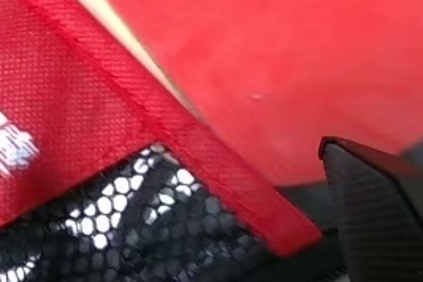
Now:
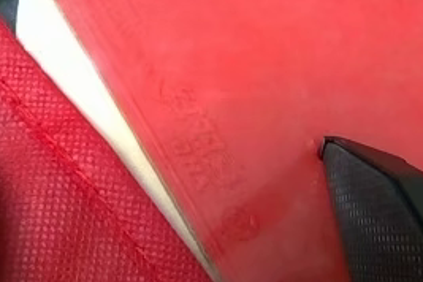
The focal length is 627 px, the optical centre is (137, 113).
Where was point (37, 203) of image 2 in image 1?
[35, 58]
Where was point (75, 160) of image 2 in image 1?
[57, 19]
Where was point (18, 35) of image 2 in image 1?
out of view
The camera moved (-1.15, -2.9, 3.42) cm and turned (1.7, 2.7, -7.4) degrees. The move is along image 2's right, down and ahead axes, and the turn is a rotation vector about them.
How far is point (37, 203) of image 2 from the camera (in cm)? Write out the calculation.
In image 1: (35, 58)
Lens distortion: small
Without the rotation = (35, 58) rotated by (-1.7, -2.7, 7.4) degrees = (12, 62)
Shift in y = 62 − 203 = -141 px
Pixels from centre = 62 − 113 = -51 px
Depth = (focal length × move down − pixels from centre × move ahead) ÷ shift = (627 × (-2.9) − (-51) × 3.42) ÷ (-141) = (-1818.3 − (-174.42)) ÷ (-141) = -1643.88 ÷ (-141) = 11.7 cm
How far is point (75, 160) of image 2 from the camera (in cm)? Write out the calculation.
In image 1: (57, 19)
Lens distortion: small
Without the rotation = (57, 19) rotated by (-1.7, -2.7, 7.4) degrees = (39, 26)
Shift in y = 26 − 160 = -134 px
Pixels from centre = 26 − 113 = -87 px
Depth = (focal length × move down − pixels from centre × move ahead) ÷ shift = (627 × (-2.9) − (-87) × 3.42) ÷ (-134) = (-1818.3 − (-297.54)) ÷ (-134) = -1520.76 ÷ (-134) = 11.3 cm
